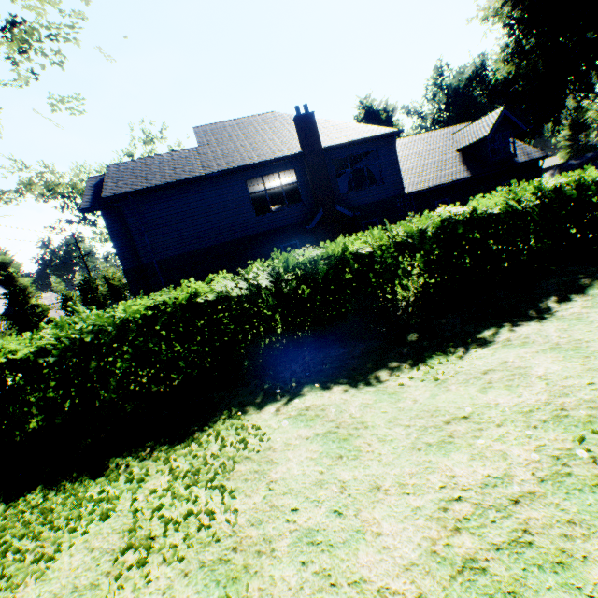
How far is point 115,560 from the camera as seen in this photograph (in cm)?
308

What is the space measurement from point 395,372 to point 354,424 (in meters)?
1.83

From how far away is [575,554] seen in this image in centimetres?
229

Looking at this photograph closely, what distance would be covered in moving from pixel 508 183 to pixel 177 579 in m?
24.8

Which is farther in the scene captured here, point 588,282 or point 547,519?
point 588,282

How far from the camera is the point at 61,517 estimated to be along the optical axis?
4.02 metres

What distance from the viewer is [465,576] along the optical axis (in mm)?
2309

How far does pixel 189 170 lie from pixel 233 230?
147 inches

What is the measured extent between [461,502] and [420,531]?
51 centimetres

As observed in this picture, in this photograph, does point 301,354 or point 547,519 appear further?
point 301,354

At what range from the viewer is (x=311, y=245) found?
55.8ft

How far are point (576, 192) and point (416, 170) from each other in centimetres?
1205

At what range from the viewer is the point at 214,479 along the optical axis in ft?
12.6

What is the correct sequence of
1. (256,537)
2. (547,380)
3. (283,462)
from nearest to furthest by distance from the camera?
(256,537) → (283,462) → (547,380)

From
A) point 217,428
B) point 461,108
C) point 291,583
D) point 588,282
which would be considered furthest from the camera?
point 461,108

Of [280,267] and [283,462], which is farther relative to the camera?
[280,267]

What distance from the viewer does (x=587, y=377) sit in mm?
3961

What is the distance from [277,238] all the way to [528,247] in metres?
11.3

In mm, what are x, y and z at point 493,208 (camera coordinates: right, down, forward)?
(5123, -2371, 7863)

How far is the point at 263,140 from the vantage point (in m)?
17.3

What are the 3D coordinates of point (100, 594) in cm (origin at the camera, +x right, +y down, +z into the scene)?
(-186, 278, 281)

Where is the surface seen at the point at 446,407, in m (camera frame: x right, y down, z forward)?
(2.11, 1.56, 4.29)

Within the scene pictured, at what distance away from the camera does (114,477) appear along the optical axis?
4.42 meters
